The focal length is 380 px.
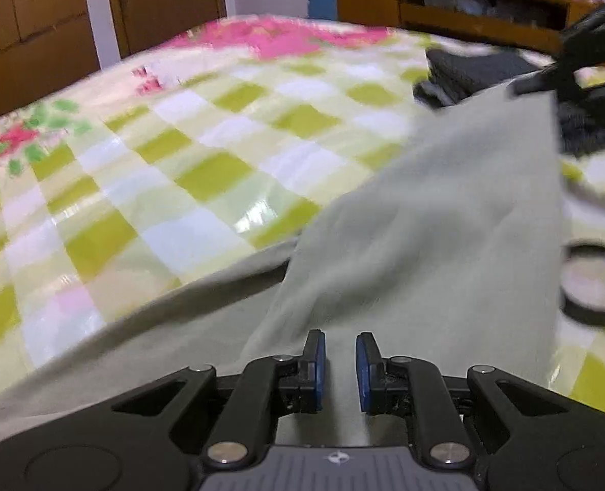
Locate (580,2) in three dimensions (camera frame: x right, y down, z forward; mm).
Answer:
(784, -725, 712)

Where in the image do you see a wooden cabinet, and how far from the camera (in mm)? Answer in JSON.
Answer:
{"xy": [462, 5], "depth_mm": 1043}

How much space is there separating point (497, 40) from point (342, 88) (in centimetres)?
95.0

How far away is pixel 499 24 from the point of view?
96.5 cm

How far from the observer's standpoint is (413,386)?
0.083 meters

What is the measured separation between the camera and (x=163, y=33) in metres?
2.424

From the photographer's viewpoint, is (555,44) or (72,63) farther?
(72,63)

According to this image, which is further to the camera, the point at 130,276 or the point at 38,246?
the point at 38,246

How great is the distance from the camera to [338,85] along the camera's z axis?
43.7 centimetres

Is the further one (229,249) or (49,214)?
(49,214)

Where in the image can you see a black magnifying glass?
(602, 282)

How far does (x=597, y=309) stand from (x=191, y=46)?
3.250 feet

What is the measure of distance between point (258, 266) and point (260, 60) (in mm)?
464

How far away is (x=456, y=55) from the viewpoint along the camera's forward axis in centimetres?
40.6

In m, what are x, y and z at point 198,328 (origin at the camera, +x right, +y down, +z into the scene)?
(-0.052, 0.040, 0.180)

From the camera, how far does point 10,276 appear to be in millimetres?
246

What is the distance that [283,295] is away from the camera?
0.183 metres

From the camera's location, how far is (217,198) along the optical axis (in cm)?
29.3

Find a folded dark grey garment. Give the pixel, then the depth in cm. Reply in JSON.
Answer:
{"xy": [482, 69], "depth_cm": 37.5}

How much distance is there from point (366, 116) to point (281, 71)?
16.7 cm
